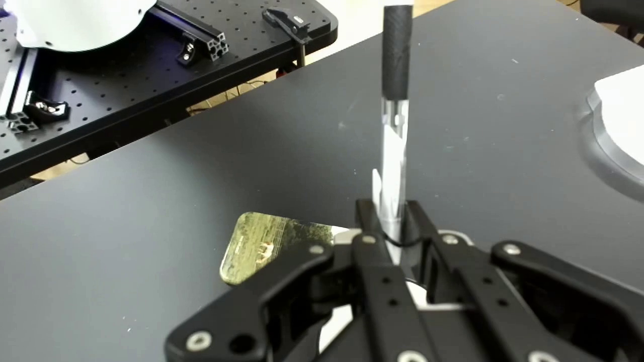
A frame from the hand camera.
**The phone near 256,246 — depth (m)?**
Close to 0.354 m.

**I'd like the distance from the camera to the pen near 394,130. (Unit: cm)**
Depth: 14.6 cm.

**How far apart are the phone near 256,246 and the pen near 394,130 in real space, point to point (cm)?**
Somewhere around 24.2 cm.

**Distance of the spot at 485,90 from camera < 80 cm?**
Yes.

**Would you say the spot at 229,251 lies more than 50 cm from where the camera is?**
No.

